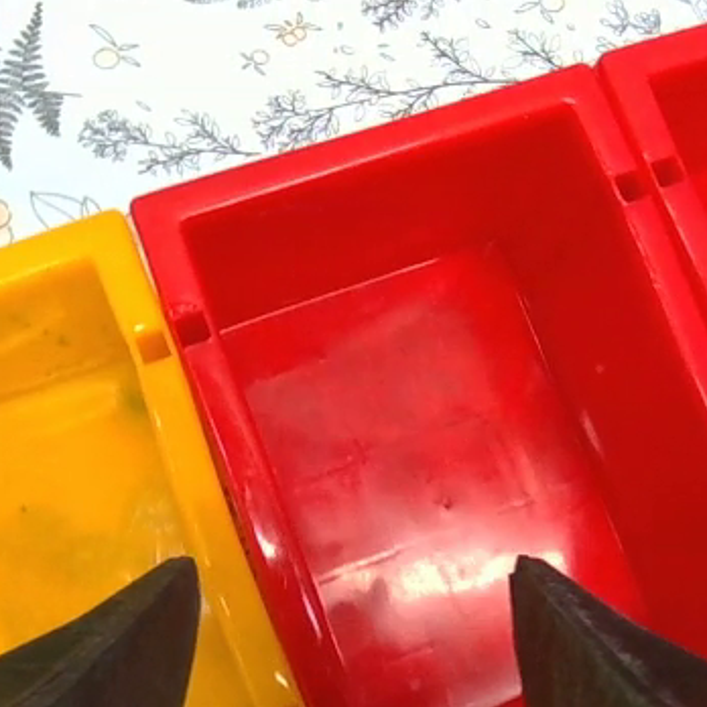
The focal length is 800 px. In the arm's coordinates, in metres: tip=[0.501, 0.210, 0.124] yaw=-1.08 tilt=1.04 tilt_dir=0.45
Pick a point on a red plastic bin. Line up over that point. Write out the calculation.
Red plastic bin: pixel (456, 370)
Spot straight below the gripper: (335, 593)
Gap right in the picture ≈ 0.040 m
Gap up in the picture ≈ 0.072 m
Picture right, in the arm's axes = (cos(yaw), sin(yaw)) = (cos(-1.08), sin(-1.08)) = (0.471, -0.882)
Picture up, in the arm's axes = (-sin(yaw), cos(yaw)) = (0.882, 0.471)
Move = gap right · picture right + gap up · picture up = 0.040 · (0.471, -0.882) + 0.072 · (0.882, 0.471) = (0.082, -0.001) m
New position = tip + move = (0.501, 0.210) + (0.082, -0.001) = (0.583, 0.209) m
Length of the move = √(0.082² + (-0.001)²) = 0.082 m
Lined up to begin with (within 0.02 m)? 0.082 ≥ 0.02, so no
